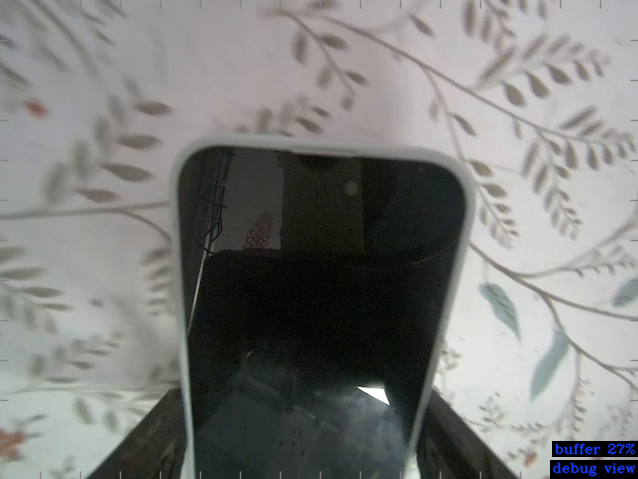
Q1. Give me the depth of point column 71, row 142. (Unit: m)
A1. 0.068 m from the camera.

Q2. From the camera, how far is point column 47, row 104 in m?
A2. I'd estimate 0.065 m.

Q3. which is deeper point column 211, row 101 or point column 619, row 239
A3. Point column 619, row 239.

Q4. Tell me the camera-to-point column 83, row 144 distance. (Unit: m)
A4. Its depth is about 0.069 m.

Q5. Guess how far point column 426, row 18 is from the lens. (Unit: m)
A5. I'd say 0.083 m.

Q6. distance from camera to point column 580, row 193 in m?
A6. Around 0.120 m.

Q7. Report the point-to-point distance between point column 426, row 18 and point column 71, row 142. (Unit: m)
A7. Around 0.100 m.

